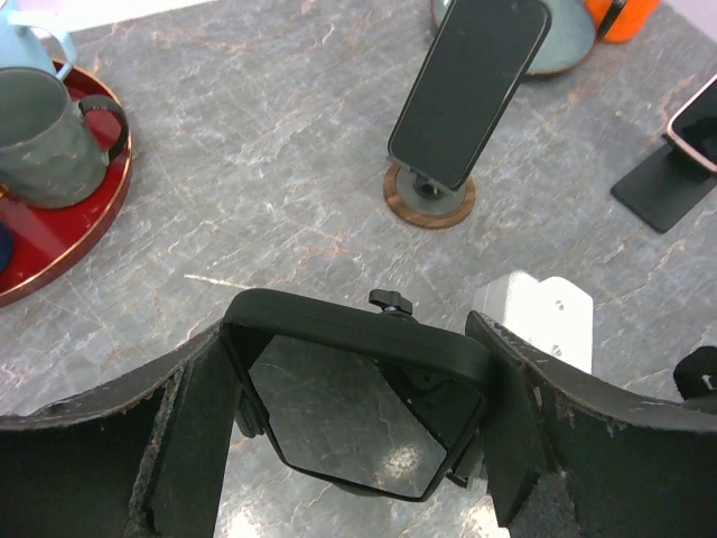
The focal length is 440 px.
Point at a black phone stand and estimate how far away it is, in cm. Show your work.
Pixel: (668, 184)
Edge pixels: (642, 162), (687, 211)
Size in pixels = √((687 − 642)² + (211 − 162)²) = 67 px
True size ≈ 6.9 cm
Depth = focal length × true size / size in pixels = 440 × 6.9 / 67 = 45.3 cm
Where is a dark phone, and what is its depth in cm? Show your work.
Pixel: (486, 44)
Edge pixels: (424, 60), (508, 102)
Size in pixels = √((508 − 424)² + (102 − 60)²) = 94 px
True size ≈ 7.4 cm
Depth = focal length × true size / size in pixels = 440 × 7.4 / 94 = 34.6 cm
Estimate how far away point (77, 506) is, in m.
0.061
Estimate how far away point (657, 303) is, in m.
0.409
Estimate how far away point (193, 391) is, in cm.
9.7
